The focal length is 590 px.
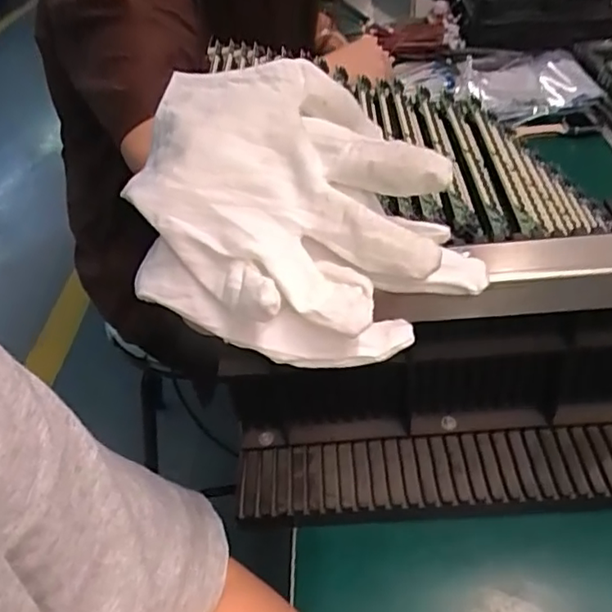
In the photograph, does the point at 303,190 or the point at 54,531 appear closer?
the point at 54,531

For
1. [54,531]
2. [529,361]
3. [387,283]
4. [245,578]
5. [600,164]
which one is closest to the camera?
[54,531]

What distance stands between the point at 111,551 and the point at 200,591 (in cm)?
5.4

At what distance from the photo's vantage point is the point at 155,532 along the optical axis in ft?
0.862

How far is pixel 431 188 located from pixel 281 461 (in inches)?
8.04

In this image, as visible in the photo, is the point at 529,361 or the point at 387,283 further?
the point at 529,361

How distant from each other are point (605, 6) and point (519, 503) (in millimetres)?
796

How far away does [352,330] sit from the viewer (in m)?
0.234

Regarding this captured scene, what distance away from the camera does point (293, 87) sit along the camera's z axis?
280mm

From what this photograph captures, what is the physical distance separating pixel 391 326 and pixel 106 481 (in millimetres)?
133

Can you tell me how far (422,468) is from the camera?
1.180ft

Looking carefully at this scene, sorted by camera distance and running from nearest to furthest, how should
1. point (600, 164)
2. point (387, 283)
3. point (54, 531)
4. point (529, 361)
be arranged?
point (54, 531) < point (387, 283) < point (529, 361) < point (600, 164)

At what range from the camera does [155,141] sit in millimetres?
314

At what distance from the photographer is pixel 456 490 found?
0.346 metres

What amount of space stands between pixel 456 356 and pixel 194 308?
5.72 inches

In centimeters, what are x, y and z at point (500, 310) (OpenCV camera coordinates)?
(9.0, 0.2, 27.5)

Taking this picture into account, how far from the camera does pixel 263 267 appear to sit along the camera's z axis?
0.830 feet

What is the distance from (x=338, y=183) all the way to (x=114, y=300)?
567 millimetres

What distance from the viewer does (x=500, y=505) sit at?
343 mm

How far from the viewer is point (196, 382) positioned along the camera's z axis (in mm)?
841

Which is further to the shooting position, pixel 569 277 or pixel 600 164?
pixel 600 164

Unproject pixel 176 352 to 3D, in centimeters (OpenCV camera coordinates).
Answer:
(-17.0, 6.0, 77.6)

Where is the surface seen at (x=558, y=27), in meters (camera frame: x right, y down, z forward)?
(0.349, -0.385, 0.820)
